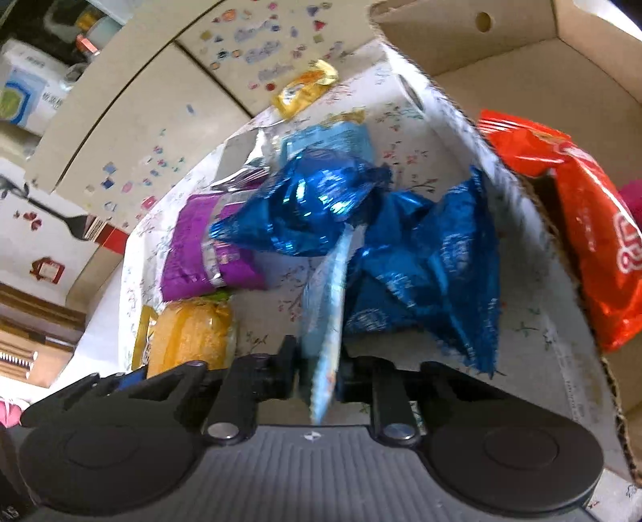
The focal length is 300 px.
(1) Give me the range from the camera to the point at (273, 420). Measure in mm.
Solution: 174 millimeters
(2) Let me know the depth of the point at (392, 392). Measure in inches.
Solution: 3 inches
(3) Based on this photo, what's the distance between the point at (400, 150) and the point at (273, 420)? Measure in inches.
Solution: 8 inches
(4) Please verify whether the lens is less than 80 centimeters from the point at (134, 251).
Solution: yes
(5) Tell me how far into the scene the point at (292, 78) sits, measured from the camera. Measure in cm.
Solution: 30 centimeters
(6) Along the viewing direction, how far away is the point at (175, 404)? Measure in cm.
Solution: 6 centimeters
